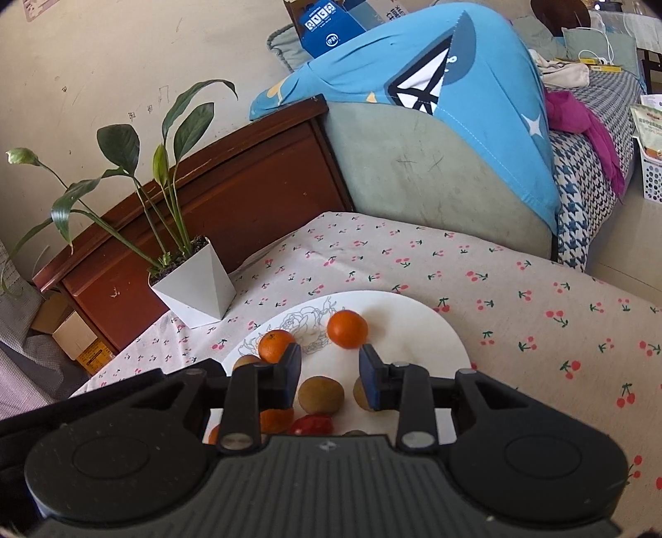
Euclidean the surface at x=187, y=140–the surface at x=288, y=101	23.6 cm
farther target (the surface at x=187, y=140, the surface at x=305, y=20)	the surface at x=305, y=20
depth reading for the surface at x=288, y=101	47.0 cm
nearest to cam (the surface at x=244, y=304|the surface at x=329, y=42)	the surface at x=244, y=304
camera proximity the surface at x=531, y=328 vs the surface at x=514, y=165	the surface at x=531, y=328
